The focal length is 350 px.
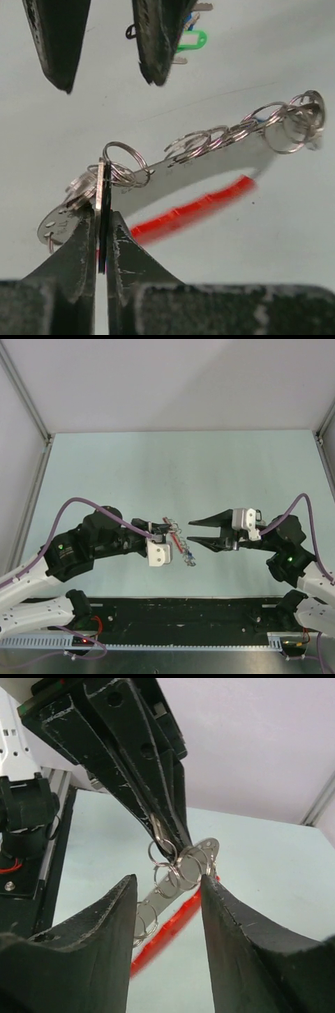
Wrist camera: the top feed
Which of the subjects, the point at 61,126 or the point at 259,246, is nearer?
the point at 259,246

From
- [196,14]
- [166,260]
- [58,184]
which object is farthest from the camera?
[58,184]

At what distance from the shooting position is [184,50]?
0.480m

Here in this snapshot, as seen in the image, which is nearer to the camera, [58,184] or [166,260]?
[166,260]

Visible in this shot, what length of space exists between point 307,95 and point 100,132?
285mm

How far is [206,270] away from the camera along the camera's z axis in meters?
0.408

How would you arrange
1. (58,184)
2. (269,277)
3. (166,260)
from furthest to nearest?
(58,184) → (166,260) → (269,277)

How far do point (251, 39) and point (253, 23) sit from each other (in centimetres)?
2.0

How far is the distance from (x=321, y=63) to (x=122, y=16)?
0.307m

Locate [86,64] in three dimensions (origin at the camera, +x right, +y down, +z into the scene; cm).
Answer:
(-13.6, -17.3, 58.0)

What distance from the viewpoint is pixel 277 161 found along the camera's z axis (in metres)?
0.391

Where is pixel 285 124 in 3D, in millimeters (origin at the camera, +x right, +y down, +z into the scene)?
(120, -45, 393)

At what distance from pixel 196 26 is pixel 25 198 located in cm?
40.1

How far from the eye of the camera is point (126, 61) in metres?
0.532

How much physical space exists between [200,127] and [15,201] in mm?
380

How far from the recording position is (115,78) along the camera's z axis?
0.538 m

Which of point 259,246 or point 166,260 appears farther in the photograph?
point 166,260

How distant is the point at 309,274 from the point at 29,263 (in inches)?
16.93

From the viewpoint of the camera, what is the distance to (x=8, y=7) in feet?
2.495

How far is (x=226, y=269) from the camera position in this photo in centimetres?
39.6

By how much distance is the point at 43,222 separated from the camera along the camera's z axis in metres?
0.547

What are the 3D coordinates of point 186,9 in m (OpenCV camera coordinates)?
(0.006, -0.052, 0.119)

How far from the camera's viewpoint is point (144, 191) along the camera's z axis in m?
0.463
